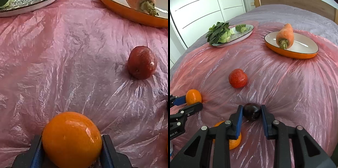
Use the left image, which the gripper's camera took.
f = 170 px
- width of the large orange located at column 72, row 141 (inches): 1.6
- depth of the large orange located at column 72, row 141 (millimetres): 98
